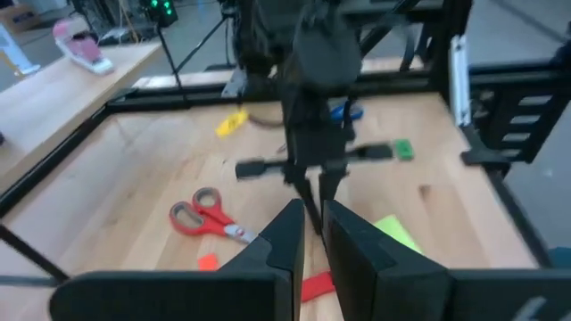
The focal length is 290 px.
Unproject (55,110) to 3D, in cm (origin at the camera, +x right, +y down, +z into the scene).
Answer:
(-30.4, -7.0, 37.4)

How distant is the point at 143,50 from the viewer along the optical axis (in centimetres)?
52.2

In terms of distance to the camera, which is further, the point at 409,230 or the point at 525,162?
the point at 525,162

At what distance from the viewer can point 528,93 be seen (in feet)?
1.75

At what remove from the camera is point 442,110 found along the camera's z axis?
518 mm

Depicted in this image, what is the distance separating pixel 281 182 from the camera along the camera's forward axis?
0.43m

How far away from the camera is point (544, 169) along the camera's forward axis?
151.9 centimetres

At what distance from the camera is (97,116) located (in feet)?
2.10

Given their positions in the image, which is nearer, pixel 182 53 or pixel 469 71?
pixel 469 71

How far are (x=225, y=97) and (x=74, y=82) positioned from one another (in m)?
0.27

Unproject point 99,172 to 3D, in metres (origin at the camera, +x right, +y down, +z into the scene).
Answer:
(-0.334, 0.016, 0.509)

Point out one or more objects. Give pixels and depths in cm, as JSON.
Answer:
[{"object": "red scissors", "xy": [204, 217], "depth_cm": 39.3}]

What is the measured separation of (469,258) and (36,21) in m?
5.80

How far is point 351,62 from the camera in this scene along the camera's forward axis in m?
0.26

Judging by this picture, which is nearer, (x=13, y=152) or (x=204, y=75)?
(x=13, y=152)

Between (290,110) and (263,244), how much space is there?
9.90 inches

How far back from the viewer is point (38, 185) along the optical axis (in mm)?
500

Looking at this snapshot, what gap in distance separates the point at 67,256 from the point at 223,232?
8.34 inches
